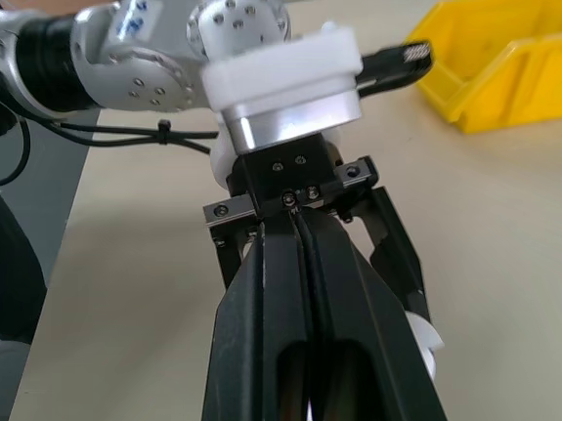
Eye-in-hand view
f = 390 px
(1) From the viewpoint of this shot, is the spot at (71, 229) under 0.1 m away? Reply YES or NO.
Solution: NO
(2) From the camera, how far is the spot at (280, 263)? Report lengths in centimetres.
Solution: Maybe 7.0 cm.
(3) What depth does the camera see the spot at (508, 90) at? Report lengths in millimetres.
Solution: I'd say 309 mm.
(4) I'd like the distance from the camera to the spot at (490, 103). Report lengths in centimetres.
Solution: It's about 31.4 cm away.
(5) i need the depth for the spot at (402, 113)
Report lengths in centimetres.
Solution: 36.4 cm from the camera.
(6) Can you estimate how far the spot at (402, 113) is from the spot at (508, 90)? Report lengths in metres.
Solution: Looks like 0.089 m.
